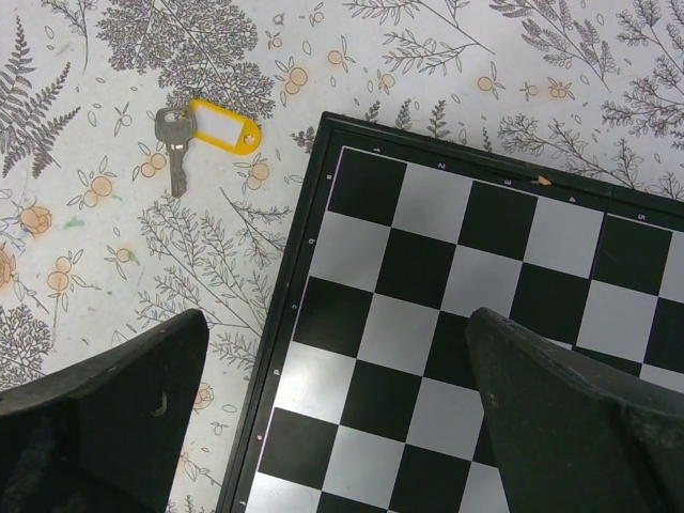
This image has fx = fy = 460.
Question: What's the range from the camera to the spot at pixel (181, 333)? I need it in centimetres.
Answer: ~12.6 centimetres.

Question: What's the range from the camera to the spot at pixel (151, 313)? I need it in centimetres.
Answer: ~26.6 centimetres.

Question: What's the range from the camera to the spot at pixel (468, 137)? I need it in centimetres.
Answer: ~26.7 centimetres.

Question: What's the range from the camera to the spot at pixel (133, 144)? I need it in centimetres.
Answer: ~27.1 centimetres.

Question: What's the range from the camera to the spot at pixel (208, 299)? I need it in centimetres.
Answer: ~26.6 centimetres.

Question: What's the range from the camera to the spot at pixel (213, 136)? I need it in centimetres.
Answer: ~26.8 centimetres.

